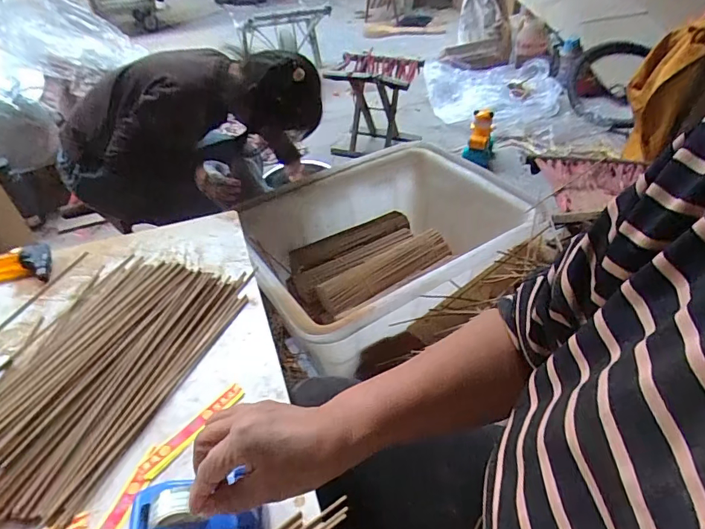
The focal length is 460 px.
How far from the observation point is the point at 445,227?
1.041 meters

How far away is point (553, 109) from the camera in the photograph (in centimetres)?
187.3

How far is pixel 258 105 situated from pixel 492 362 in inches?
32.54

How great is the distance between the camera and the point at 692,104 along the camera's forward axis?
1.299 m

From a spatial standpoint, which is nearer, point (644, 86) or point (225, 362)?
point (225, 362)

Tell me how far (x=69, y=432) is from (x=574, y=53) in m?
2.344

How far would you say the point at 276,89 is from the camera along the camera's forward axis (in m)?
0.950

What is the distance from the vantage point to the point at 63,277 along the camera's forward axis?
0.658 m

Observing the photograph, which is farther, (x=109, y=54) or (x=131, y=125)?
(x=109, y=54)

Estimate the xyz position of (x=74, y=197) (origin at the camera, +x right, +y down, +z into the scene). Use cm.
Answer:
(-63.6, -15.3, 104.6)

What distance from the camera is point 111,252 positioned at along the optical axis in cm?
69.6

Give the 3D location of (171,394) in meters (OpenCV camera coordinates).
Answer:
(-0.196, 0.141, 0.497)

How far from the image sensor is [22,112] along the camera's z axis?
1.449 metres

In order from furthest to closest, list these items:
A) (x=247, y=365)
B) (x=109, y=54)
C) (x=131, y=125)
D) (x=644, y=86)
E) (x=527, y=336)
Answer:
(x=109, y=54) → (x=644, y=86) → (x=131, y=125) → (x=247, y=365) → (x=527, y=336)

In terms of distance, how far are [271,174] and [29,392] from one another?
1.145 metres

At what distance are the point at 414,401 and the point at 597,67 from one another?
87.26 inches

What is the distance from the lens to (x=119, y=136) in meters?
0.914

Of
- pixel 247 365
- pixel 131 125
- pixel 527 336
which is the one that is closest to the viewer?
pixel 527 336

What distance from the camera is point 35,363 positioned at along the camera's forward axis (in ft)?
1.697

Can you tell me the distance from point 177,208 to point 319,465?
0.837 metres

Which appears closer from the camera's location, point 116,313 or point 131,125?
point 116,313

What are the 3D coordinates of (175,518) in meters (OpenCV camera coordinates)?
(-0.135, 0.193, 0.348)

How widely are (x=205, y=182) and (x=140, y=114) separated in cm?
18.9
